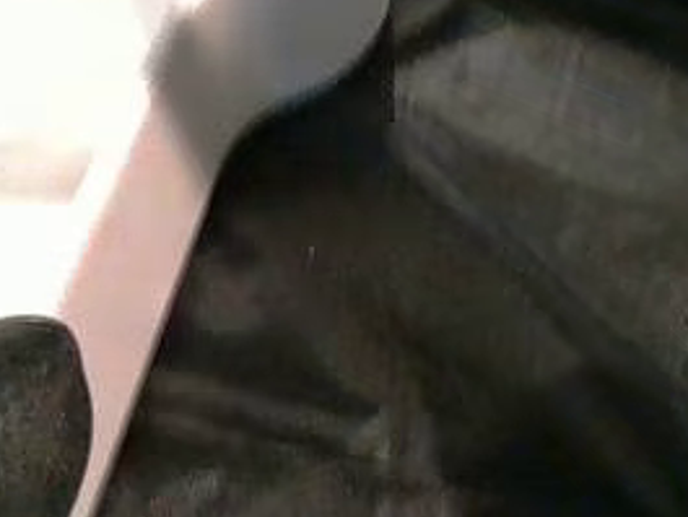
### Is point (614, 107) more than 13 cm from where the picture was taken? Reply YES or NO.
YES.

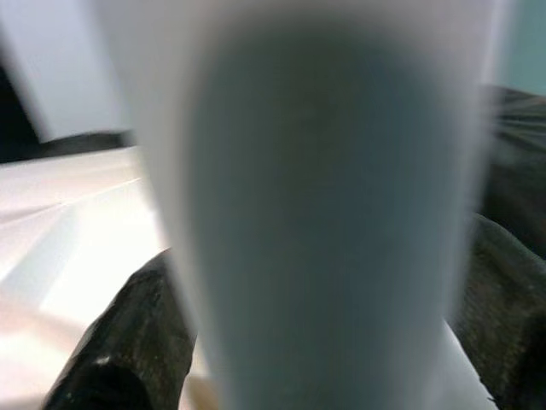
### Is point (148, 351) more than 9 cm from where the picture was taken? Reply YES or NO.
NO.

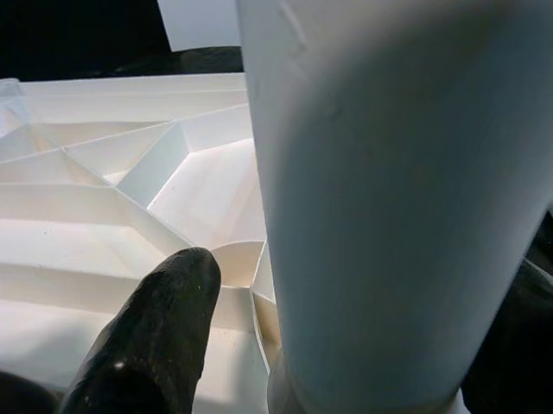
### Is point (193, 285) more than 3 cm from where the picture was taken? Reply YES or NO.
YES.

